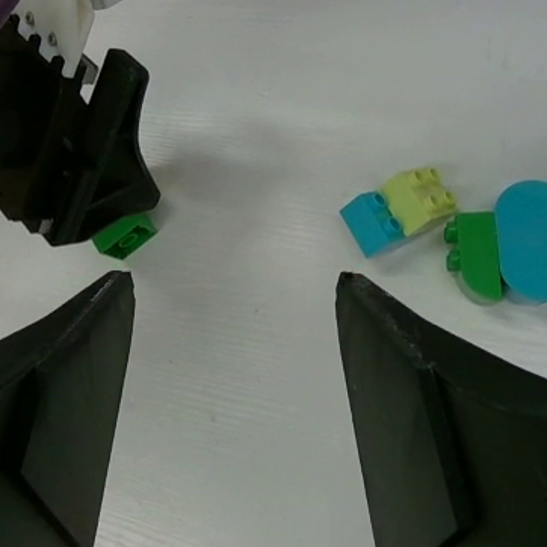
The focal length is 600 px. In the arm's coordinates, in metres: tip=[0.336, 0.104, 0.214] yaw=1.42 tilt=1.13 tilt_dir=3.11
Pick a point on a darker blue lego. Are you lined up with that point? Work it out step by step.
Darker blue lego: at (377, 230)
Where the gripper would land if lowered vertically: (328, 329)
Offset right in the picture ≈ 0.033 m
Offset up in the picture ≈ 0.050 m
Picture right, in the arm's axes = (cos(yaw), sin(yaw)) = (cos(1.42), sin(1.42)) = (0.150, 0.989)
Picture up, in the arm's axes = (-sin(yaw), cos(yaw)) = (-0.989, 0.150)
Move = offset right × picture right + offset up × picture up = 0.033 × (0.150, 0.989) + 0.050 × (-0.989, 0.150) = (-0.044, 0.040) m
Goal = tip + move = (0.336, 0.104) + (-0.044, 0.040) = (0.292, 0.144) m
Length of the move = √((-0.044)² + 0.040²) = 0.059 m
Lined up (within 0.02 m)? 0.059 ≥ 0.02, so no
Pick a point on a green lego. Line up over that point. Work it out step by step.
Green lego: at (473, 257)
Where the gripper would land if lowered vertically: (328, 329)
Offset right in the picture ≈ 0.081 m
Offset up in the picture ≈ 0.034 m
Picture right, in the arm's axes = (cos(yaw), sin(yaw)) = (cos(1.42), sin(1.42)) = (0.150, 0.989)
Picture up, in the arm's axes = (-sin(yaw), cos(yaw)) = (-0.989, 0.150)
Move = offset right × picture right + offset up × picture up = 0.081 × (0.150, 0.989) + 0.034 × (-0.989, 0.150) = (-0.021, 0.085) m
Goal = tip + move = (0.336, 0.104) + (-0.021, 0.085) = (0.315, 0.189) m
Length of the move = √((-0.021)² + 0.085²) = 0.088 m
Lined up before moving (within 0.02 m)? 0.088 ≥ 0.02, so no
